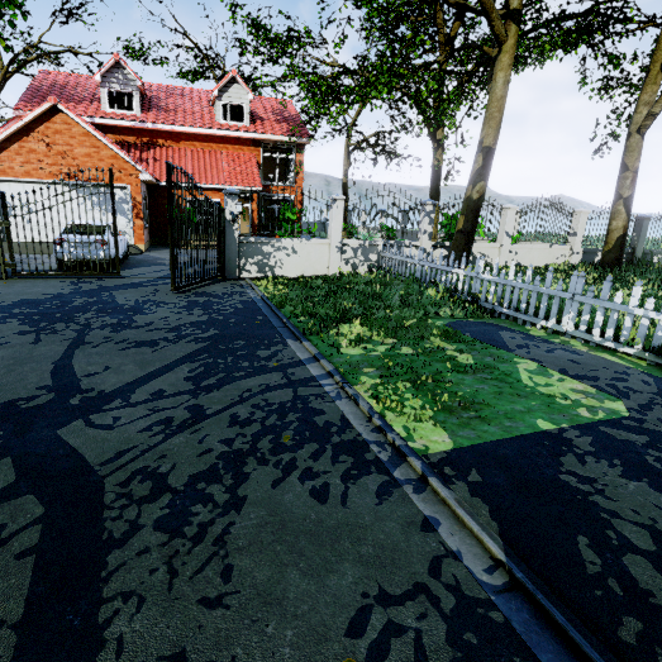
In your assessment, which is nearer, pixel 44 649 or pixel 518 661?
pixel 44 649

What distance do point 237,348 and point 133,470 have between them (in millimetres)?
3025

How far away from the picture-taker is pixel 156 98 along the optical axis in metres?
23.2

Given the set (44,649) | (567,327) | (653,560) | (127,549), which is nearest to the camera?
(44,649)

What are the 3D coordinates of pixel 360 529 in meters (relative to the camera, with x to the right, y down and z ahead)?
(0.18, 1.31, 2.72)

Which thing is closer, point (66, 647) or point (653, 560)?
point (66, 647)

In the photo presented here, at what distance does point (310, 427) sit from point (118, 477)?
1.72 meters

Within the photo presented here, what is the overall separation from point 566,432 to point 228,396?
11.1 ft

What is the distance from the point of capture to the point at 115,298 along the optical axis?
866cm

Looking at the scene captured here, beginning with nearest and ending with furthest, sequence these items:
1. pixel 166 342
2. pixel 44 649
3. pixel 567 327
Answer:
pixel 44 649 < pixel 166 342 < pixel 567 327

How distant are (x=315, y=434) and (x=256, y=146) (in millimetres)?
23710

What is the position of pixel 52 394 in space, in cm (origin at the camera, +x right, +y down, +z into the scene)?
(-300, 68, 415)

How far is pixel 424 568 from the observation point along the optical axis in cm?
248

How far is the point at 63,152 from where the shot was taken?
15.8m

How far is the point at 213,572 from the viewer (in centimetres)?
228

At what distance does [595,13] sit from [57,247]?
20.1 metres

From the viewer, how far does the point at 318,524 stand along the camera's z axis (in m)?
2.72

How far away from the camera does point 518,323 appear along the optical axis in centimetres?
830

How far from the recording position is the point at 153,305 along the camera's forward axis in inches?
324

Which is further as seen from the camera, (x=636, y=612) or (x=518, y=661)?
(x=636, y=612)

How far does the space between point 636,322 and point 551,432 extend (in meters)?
4.58

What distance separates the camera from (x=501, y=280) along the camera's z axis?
28.3 ft

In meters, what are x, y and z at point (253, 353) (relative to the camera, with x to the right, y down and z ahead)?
(-1.14, 0.32, 5.83)
